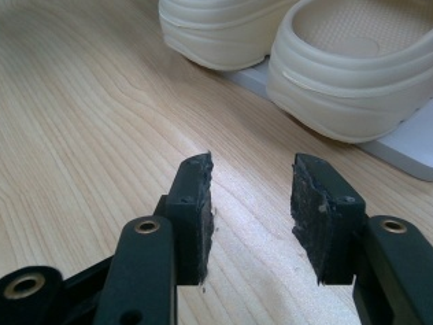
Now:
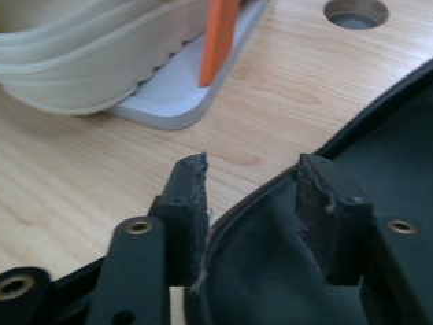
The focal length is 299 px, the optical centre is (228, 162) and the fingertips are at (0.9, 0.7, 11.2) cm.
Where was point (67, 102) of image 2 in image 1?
[348, 129]
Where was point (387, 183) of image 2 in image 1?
out of view
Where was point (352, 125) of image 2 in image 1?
out of view
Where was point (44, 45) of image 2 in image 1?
[373, 75]
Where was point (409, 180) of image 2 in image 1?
out of view
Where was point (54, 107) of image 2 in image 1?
[331, 131]
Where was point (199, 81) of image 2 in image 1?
out of view
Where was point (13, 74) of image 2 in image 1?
[320, 93]
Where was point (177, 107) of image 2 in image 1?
out of view
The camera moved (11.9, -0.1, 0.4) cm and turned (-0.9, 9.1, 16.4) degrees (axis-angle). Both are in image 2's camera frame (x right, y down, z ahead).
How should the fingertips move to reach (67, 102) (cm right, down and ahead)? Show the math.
Match in image 1: (348, 129)
Lens distortion: small
Without the rotation = (348, 129) rotated by (0.9, -9.1, -16.4) degrees = (283, 101)
Shift in x = 283 - 67 = 216 px
Pixels from centre = 283 - 228 = 55 px
Depth = (focal length * move right - pixels from centre * move ahead) / shift = (299 * 11.9 - 55 * 0.4) / 216 = (3558.1 - 22) / 216 = 3536.1 / 216 = 16.4 cm
Right of the camera = (x - centre x) * depth / focal length = (67 - 228) * 16.4 / 299 = -8.8 cm
Down from the camera = (y - centre y) * depth / focal length = (102 - 162) * 16.4 / 299 = -3.3 cm
Offset = (right, down, depth) - fingertips = (-8.8, -3.3, 16.4) - (0.9, 0.7, 11.2) = (-9.7, -4.0, 5.2) cm
Is that point where the fingertips would close? no
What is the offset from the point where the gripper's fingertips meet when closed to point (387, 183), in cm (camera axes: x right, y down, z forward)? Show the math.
Match in image 1: out of view, so can't triangulate
Estimated depth: about 13.8 cm
Right of the camera = (x - centre x) * depth / focal length = (387 - 228) * 13.8 / 299 = 7.3 cm
Down from the camera = (y - centre y) * depth / focal length = (183 - 162) * 13.8 / 299 = 1.0 cm
Offset = (right, down, depth) - fingertips = (7.3, 1.0, 13.8) - (0.9, 0.7, 11.2) = (6.4, 0.3, 2.6) cm
Is that point where the fingertips would close? no
